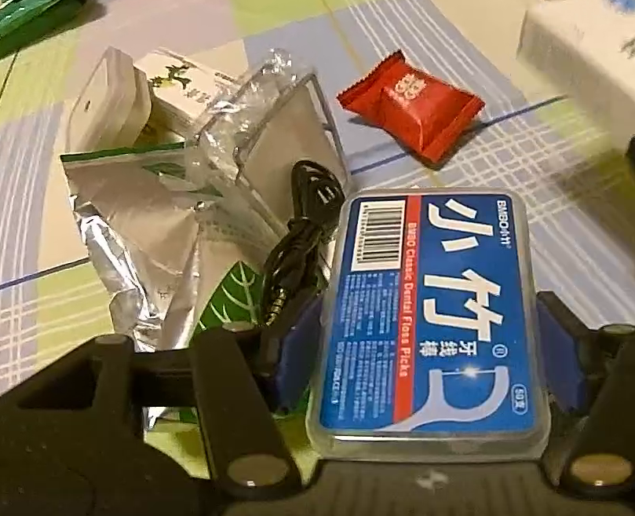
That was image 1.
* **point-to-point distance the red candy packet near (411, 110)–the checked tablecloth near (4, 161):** 0.272 m.
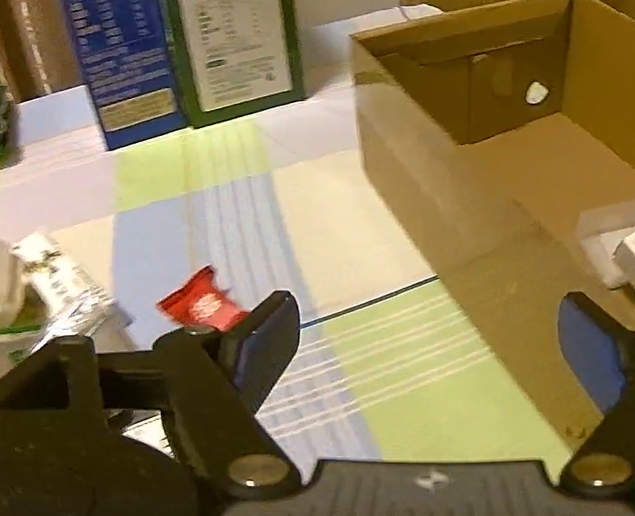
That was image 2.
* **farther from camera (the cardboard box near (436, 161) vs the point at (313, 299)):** The point at (313, 299).
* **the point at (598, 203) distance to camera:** 0.415 m.
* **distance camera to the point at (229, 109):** 0.557 m.
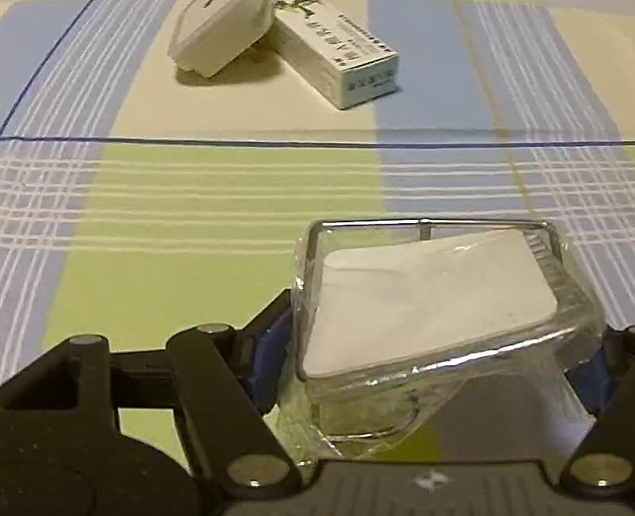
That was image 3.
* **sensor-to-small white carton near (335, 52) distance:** 0.298 m.
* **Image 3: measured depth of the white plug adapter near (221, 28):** 0.291 m.
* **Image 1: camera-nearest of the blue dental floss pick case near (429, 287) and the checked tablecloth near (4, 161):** The blue dental floss pick case.
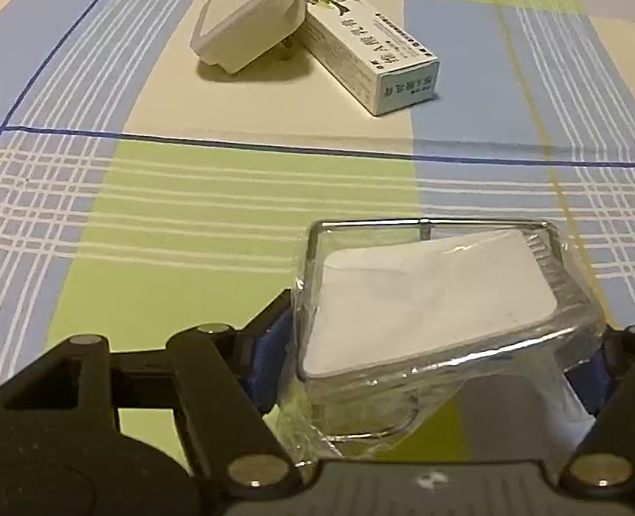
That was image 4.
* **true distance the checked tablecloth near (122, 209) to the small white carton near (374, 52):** 0.142 m.
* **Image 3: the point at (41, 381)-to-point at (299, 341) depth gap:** 0.037 m.
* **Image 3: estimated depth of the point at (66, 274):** 0.234 m.
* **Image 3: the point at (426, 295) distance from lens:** 0.126 m.
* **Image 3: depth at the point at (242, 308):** 0.226 m.
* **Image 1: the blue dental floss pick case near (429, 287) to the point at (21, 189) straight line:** 0.294 m.
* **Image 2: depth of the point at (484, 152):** 0.477 m.
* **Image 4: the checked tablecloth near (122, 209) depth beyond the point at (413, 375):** 0.125 m.
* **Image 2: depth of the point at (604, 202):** 0.416 m.
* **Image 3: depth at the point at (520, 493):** 0.059 m.
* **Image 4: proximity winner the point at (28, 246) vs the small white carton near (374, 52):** The point at (28, 246).
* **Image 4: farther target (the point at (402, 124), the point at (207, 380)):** The point at (402, 124).
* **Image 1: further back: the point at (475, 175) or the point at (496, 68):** The point at (496, 68).
